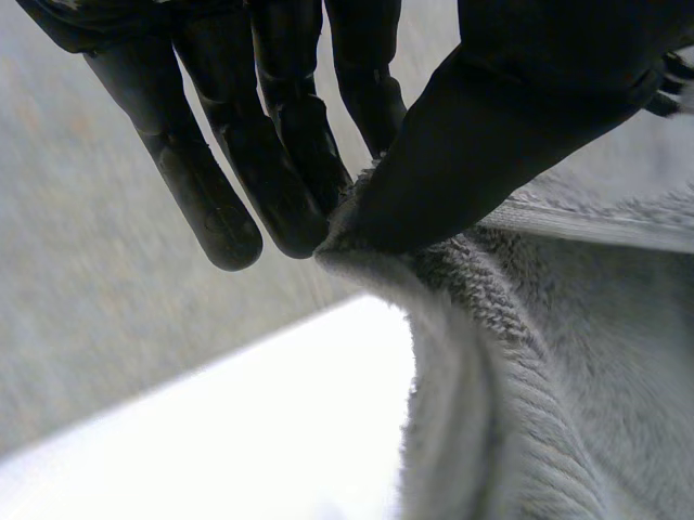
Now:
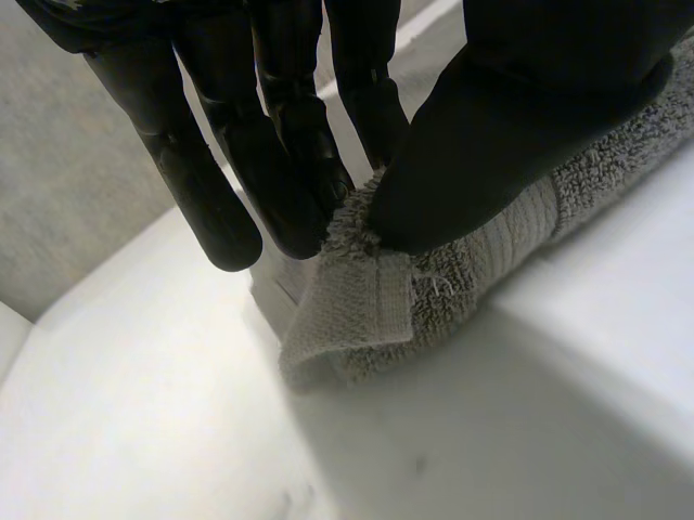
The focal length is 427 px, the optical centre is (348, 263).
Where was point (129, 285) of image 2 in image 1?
[85, 487]
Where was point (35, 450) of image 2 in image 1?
out of view
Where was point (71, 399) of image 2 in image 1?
out of view
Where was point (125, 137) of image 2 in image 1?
[134, 322]
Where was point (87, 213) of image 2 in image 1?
[71, 381]
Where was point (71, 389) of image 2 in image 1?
out of view
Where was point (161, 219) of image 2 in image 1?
[137, 401]
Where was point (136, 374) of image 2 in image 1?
out of view
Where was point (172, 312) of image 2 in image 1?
out of view
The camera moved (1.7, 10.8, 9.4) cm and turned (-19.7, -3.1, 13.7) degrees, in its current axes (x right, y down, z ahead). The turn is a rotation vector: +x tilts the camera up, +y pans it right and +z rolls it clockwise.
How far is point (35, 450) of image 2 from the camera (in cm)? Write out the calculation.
Same point in image 1: out of view, so can't triangulate
Depth by eye ~ 29.3 cm
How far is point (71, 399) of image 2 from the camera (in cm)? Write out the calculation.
Same point in image 1: out of view, so can't triangulate
Depth by eye ~ 31.8 cm
